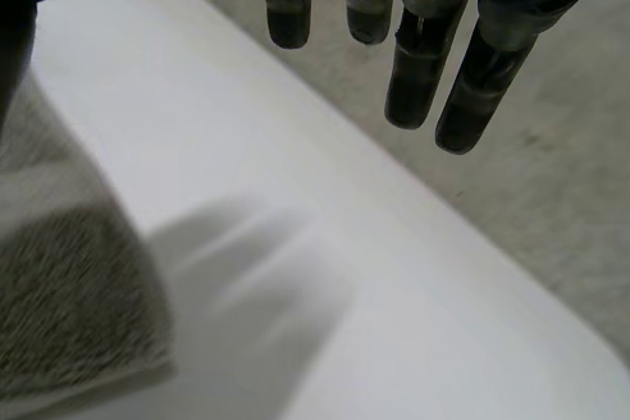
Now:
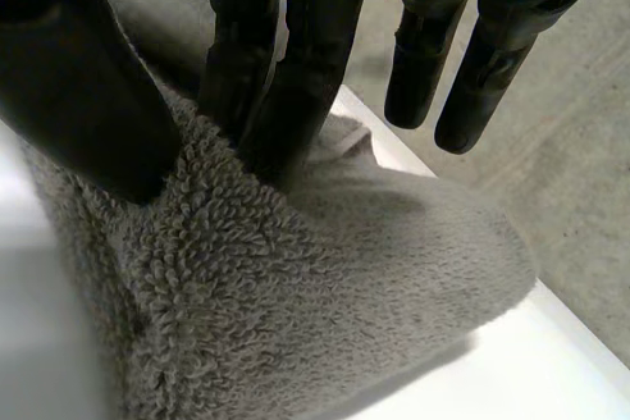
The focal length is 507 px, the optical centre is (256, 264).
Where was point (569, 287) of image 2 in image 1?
[303, 61]
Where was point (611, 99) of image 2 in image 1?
out of view
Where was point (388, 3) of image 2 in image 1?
out of view
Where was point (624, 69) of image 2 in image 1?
out of view
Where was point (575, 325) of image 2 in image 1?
[306, 97]
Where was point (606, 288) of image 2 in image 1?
[332, 55]
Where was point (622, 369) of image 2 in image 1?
[351, 129]
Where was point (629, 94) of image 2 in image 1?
out of view
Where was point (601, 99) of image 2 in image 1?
out of view
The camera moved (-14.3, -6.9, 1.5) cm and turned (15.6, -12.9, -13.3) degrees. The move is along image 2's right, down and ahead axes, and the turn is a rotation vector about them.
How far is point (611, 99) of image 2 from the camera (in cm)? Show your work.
Same point in image 1: out of view, so can't triangulate
Depth ~ 56.6 cm
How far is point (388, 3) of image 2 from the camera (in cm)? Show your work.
Same point in image 1: out of view, so can't triangulate
Depth ~ 74.2 cm
